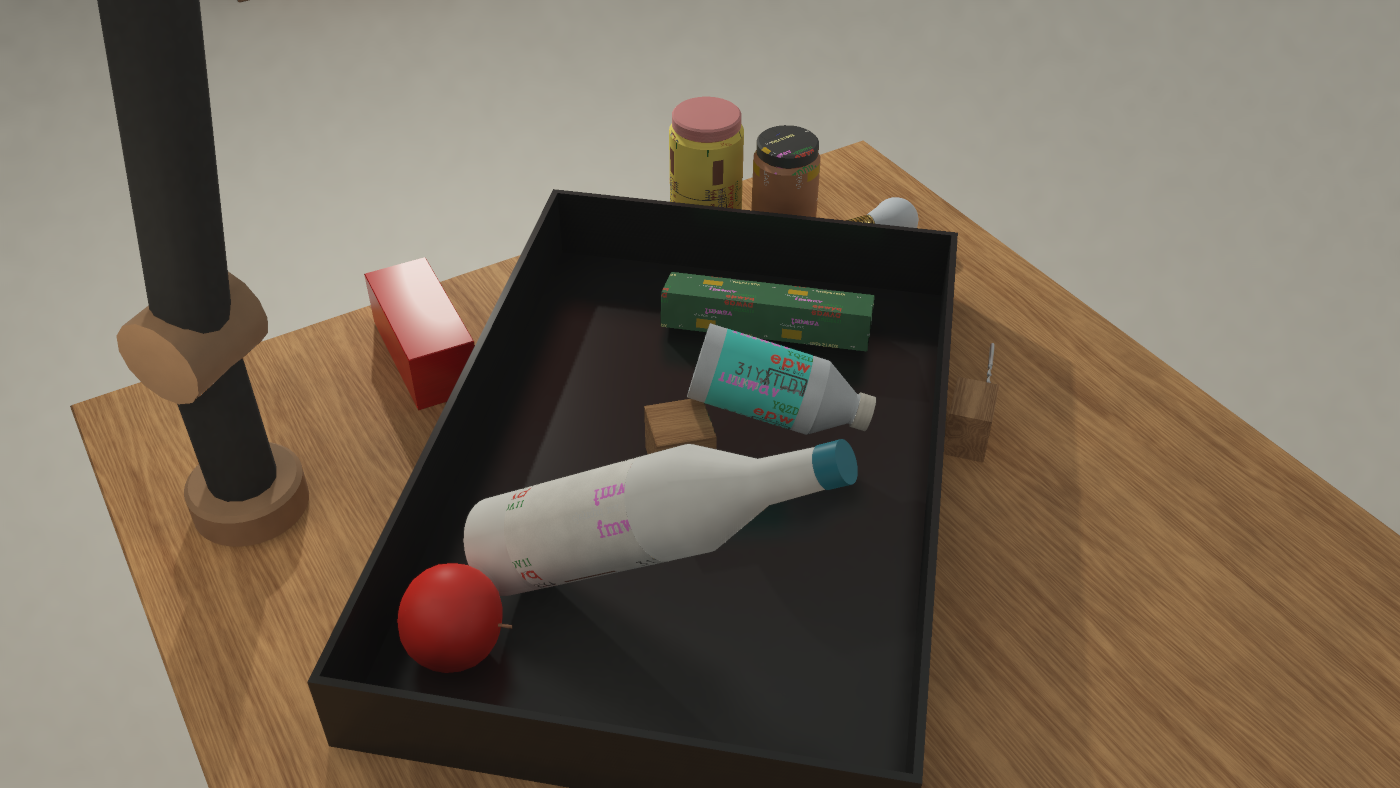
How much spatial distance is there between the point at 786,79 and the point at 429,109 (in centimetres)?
79.7

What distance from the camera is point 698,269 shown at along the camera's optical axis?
4.256ft

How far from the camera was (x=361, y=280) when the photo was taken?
2.322 metres

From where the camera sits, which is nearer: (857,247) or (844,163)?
(857,247)

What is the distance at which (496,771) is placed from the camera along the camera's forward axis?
0.867 meters

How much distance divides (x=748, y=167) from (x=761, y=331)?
1.473 m

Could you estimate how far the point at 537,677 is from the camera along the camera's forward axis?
926 millimetres

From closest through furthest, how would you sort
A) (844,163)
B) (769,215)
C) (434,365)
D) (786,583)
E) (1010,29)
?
1. (786,583)
2. (434,365)
3. (769,215)
4. (844,163)
5. (1010,29)

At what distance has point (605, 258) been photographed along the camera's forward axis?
1.311 m

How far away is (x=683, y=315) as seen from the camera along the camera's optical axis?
1.203m

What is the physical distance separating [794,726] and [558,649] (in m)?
0.183

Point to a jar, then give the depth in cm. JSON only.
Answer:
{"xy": [706, 153], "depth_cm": 127.6}

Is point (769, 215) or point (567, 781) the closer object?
point (567, 781)

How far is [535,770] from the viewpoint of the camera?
0.856m

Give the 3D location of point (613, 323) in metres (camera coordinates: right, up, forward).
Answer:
(-0.083, 0.068, 1.231)

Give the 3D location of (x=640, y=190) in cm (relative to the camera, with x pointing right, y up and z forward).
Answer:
(-11.9, 40.6, 254.7)

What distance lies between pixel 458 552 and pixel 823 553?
0.951ft

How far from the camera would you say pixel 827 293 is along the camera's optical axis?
1.207 meters
